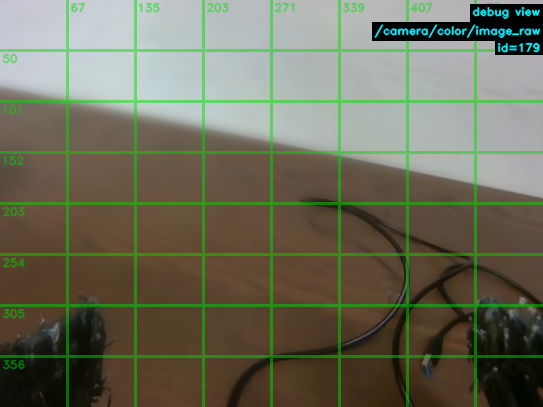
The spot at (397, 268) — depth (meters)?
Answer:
About 0.378 metres.
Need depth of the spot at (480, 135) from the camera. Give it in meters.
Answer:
About 0.526 metres.
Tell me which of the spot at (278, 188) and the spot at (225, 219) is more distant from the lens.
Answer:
The spot at (278, 188).
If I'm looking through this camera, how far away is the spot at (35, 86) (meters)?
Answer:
About 0.712 metres.
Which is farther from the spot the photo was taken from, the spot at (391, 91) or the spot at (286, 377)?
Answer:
The spot at (391, 91).
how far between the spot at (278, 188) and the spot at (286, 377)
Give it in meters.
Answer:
About 0.273 metres.
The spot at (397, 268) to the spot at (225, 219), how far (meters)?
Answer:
About 0.194 metres.
